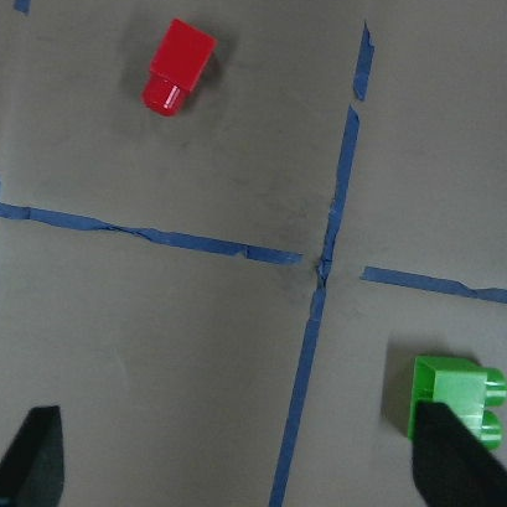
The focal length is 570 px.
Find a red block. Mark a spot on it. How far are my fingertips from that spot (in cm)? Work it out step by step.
Where the fingertips would meet: pixel (235, 421), depth: about 16.0 cm
Red block: pixel (182, 55), depth: about 36.4 cm
Forward = object depth - fingertip depth = 36.4 - 16.0 = 20.4 cm
Right of the fingertips: about -2.0 cm
Down from the fingertips: about -15.6 cm
Distance = sqrt(forward^2 + right^2 + down^2) = sqrt(20.4^2 + (-2.0)^2 + (-15.6)^2) = 25.8 cm
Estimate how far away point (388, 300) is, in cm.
41.6
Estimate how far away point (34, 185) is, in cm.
39.6
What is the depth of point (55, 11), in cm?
38.9
